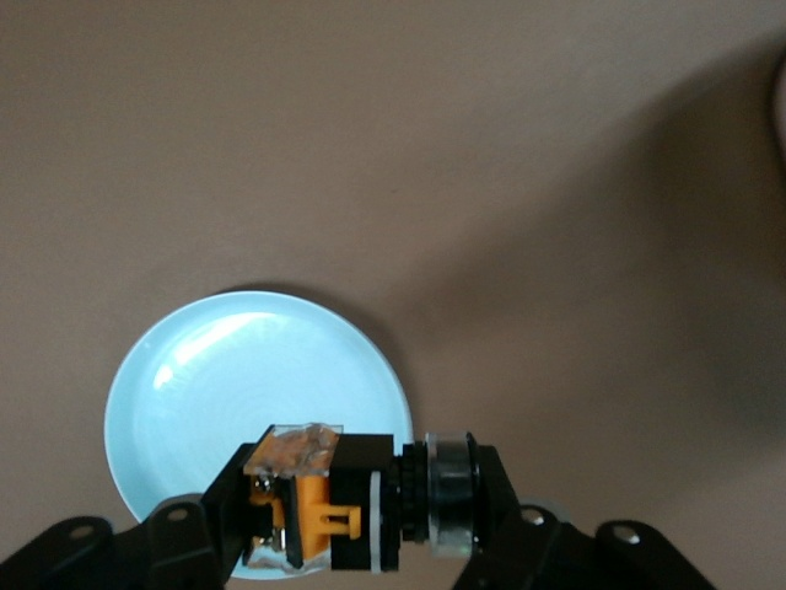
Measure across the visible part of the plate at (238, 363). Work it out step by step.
Real span ~ 17.1 cm
Opposite edges: (104, 427), (381, 354)
Span in the image = sqrt((381 - 104)**2 + (427 - 354)**2) = 286 px
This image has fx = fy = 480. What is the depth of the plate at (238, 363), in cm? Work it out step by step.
Depth = focal length * real span / span in the image = 480 * 17.1 / 286 = 28.7 cm
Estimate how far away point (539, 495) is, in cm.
31.8
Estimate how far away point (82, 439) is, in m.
0.303
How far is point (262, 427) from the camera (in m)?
0.296
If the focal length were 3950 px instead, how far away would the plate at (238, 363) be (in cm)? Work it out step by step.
Depth = focal length * real span / span in the image = 3950 * 17.1 / 286 = 236.2 cm
